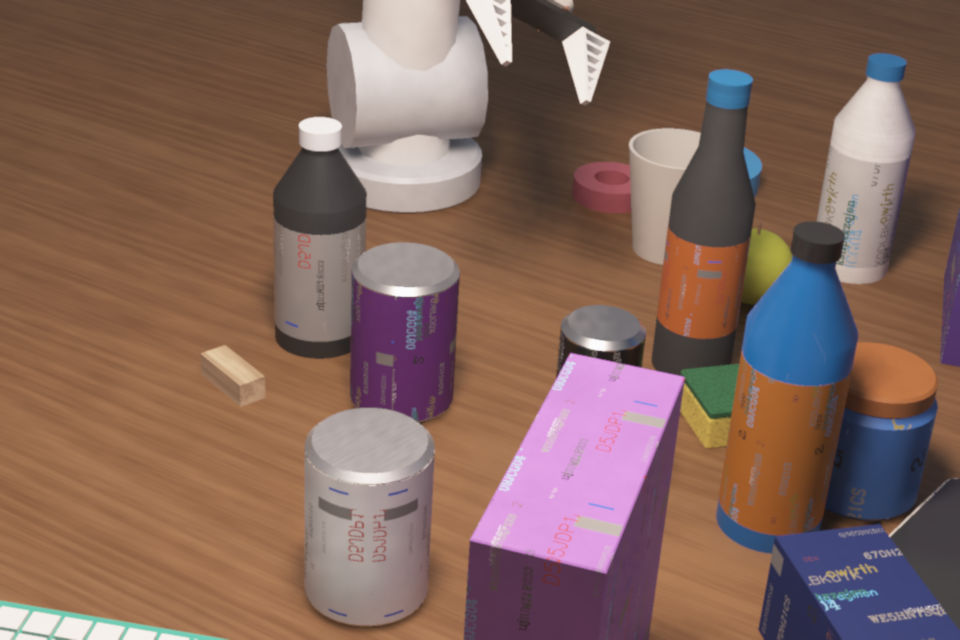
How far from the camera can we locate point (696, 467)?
3.577 feet

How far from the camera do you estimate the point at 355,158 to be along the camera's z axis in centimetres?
141.7

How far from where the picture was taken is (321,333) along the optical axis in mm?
1176

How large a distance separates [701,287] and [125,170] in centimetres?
58.4

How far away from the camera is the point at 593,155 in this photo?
5.042 feet

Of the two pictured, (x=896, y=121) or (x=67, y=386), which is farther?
(x=896, y=121)

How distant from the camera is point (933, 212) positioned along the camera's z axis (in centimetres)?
146.6

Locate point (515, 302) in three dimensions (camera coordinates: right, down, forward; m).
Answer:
(0.028, -0.014, 1.277)

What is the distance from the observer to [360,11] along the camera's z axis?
1.860 metres

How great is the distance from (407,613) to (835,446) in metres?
0.286

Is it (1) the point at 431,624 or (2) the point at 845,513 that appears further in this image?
(2) the point at 845,513

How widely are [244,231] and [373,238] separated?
0.110 meters

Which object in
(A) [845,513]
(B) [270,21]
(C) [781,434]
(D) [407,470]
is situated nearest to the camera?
(D) [407,470]

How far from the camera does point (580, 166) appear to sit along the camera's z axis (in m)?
1.513

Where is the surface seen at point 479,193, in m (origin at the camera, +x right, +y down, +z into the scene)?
(0.000, -0.115, 1.449)

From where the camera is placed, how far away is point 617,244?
1.376 m

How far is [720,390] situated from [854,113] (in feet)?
0.988
